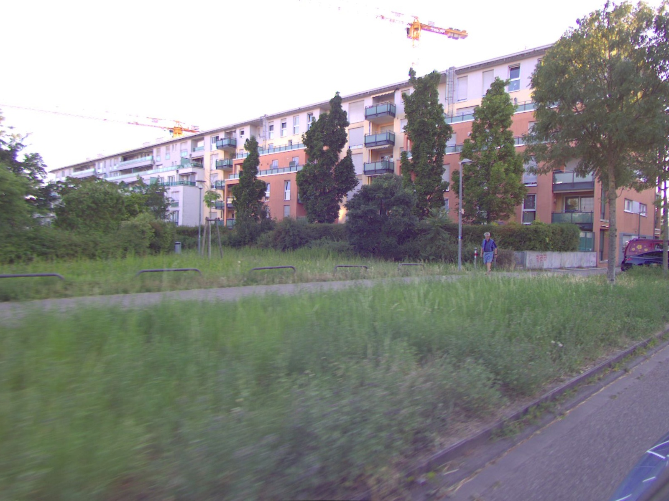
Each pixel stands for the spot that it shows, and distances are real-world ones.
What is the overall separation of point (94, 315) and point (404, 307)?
430 centimetres

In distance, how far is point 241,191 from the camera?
1686 inches

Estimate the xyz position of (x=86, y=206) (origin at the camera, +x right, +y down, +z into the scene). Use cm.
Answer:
(-991, -171, 1637)

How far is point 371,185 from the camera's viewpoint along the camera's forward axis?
22.8 metres

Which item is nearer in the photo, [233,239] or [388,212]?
[388,212]

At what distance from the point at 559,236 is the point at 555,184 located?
351 inches

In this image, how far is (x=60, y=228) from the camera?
1498 cm

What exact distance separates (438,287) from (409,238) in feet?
58.5

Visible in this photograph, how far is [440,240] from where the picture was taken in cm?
2190

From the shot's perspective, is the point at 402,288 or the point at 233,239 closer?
the point at 402,288

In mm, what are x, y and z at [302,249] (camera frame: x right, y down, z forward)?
(-1936, -61, 24642)

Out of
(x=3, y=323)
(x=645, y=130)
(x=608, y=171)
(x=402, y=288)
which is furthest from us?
(x=608, y=171)

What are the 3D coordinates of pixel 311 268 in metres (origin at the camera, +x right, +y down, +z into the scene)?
(-0.77, 0.57, 13.80)

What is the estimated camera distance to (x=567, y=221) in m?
25.0

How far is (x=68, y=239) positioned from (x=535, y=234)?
21340 millimetres

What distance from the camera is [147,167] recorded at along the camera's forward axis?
76.3 m

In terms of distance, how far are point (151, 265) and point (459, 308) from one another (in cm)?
791

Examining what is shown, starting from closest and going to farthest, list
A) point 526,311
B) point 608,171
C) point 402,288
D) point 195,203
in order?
1. point 526,311
2. point 402,288
3. point 608,171
4. point 195,203

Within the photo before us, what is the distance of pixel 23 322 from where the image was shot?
14.4ft

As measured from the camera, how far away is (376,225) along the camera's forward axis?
73.6 feet

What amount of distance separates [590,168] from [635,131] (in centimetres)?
286

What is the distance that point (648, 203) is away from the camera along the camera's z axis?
1471 inches

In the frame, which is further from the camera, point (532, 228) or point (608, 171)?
point (532, 228)
